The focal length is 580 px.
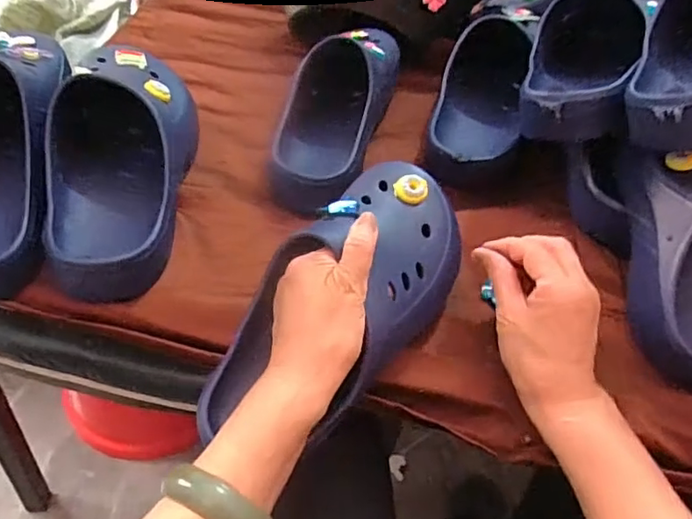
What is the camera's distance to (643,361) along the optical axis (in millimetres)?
433

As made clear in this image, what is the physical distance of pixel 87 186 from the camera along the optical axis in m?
0.480

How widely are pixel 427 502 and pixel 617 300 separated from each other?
64.4 cm

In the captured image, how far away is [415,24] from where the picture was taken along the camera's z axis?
0.684 metres

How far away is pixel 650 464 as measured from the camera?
0.344 m

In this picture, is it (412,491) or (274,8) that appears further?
(412,491)

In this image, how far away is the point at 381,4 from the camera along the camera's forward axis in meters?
0.683

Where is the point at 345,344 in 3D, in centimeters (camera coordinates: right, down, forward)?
(-0.1, 4.9, 33.5)

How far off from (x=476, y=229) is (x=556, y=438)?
215 millimetres

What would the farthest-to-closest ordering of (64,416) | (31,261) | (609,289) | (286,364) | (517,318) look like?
(64,416), (609,289), (31,261), (517,318), (286,364)

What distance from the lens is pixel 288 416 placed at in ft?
1.013

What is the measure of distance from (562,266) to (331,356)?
170mm

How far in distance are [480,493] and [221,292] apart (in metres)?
0.659

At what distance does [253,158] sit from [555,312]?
0.329 meters

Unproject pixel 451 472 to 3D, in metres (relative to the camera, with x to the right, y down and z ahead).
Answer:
(0.180, 0.366, 1.002)

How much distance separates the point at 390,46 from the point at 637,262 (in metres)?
0.337

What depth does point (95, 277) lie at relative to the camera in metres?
0.407

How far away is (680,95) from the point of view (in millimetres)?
387

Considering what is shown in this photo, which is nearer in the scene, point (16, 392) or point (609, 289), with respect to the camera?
point (609, 289)

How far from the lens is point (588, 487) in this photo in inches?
13.66

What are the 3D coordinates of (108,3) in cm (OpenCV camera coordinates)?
(-45.8, -49.4, 109.5)

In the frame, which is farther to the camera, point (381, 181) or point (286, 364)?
point (381, 181)

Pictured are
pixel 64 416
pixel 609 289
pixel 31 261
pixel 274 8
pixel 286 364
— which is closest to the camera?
pixel 286 364
